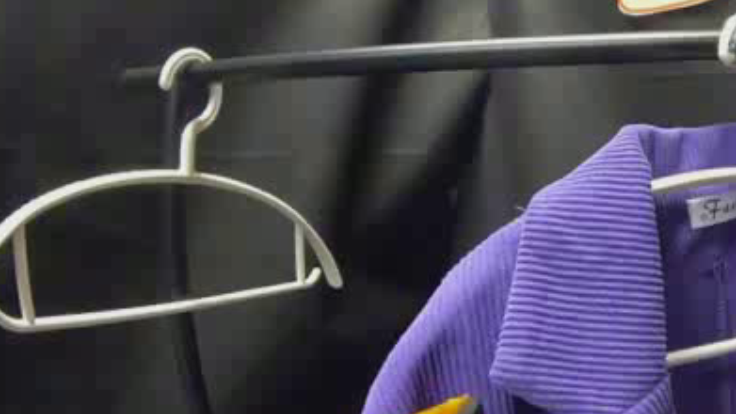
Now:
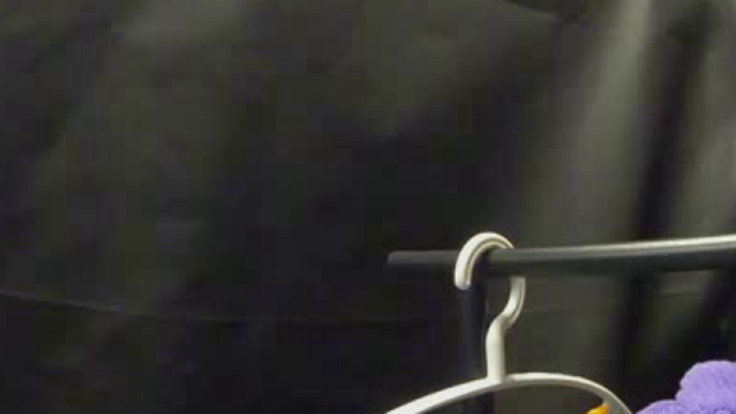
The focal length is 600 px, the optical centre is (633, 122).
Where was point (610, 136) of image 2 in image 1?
[349, 8]
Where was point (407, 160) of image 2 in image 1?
[164, 14]
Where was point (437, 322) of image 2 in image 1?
hidden
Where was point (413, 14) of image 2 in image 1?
out of view
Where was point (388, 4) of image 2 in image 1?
out of view
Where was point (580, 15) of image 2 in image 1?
out of view
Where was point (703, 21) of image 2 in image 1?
out of view
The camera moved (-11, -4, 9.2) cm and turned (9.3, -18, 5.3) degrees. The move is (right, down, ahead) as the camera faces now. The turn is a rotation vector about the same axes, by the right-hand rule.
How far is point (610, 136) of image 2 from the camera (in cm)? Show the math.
In image 1: (349, 8)
Lens distortion: too large to triangulate
Estimated depth ≈ 71.7 cm
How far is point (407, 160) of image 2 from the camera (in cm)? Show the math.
In image 1: (164, 14)
Lens distortion: too large to triangulate
Estimated depth ≈ 51.8 cm
